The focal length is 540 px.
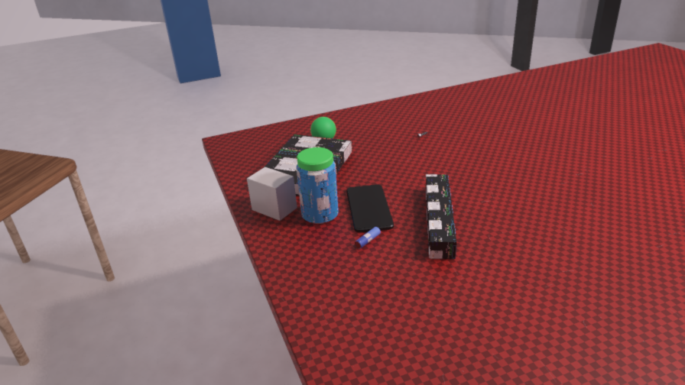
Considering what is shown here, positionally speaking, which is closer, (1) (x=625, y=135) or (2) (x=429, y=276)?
(2) (x=429, y=276)

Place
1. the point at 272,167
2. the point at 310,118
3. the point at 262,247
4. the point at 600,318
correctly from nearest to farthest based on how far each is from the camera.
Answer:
the point at 600,318
the point at 262,247
the point at 272,167
the point at 310,118

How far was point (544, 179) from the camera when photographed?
3.388ft

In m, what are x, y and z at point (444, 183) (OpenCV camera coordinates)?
(0.184, -0.016, 0.974)

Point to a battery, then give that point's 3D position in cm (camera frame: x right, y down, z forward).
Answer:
(367, 237), at (4.1, 7.4, 88.5)

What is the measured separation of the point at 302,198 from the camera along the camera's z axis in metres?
0.928

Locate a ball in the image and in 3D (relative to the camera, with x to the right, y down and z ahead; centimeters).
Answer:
(323, 127), at (-4.2, -14.1, 118.1)

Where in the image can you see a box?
[272, 193]

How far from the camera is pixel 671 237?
86.3 cm

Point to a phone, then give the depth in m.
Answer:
(369, 208), 0.967 m

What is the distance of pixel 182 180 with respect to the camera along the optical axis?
8.017 ft

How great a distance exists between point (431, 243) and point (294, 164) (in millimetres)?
366

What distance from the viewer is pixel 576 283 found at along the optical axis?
0.786m

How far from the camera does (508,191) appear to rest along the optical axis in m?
1.005

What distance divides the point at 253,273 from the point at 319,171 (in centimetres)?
105.9

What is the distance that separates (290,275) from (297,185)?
236mm

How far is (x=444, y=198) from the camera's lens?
0.934 m

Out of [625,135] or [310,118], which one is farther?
[310,118]

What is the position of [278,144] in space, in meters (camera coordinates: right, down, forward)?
(-0.144, -0.108, 1.221)

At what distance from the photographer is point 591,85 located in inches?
55.99

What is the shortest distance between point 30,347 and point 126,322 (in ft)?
0.901
